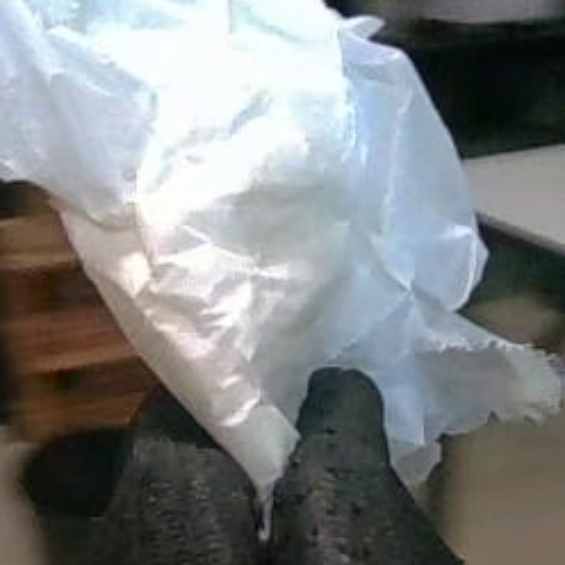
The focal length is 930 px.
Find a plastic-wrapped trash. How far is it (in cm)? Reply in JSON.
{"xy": [247, 169], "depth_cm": 8.9}
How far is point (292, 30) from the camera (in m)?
0.10
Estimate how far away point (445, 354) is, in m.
0.10
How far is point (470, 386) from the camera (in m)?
0.10
